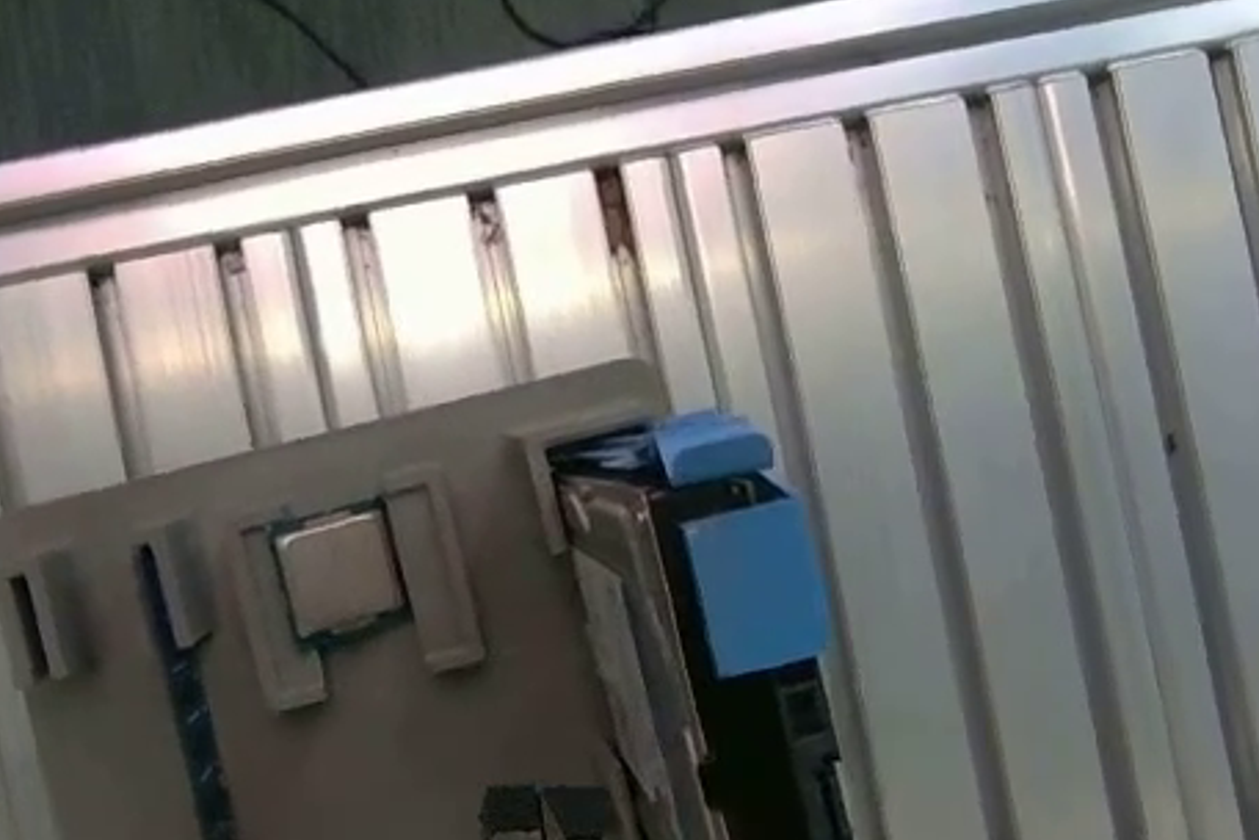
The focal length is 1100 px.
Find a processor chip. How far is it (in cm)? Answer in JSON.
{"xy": [335, 567], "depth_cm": 31.8}
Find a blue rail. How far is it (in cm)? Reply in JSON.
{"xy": [741, 567], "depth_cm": 17.9}
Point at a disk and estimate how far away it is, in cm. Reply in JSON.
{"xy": [691, 650], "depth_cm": 18.2}
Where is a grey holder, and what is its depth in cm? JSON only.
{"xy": [396, 791], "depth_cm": 32.6}
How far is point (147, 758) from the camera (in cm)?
32.5
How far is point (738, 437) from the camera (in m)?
0.17
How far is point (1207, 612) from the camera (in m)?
0.34
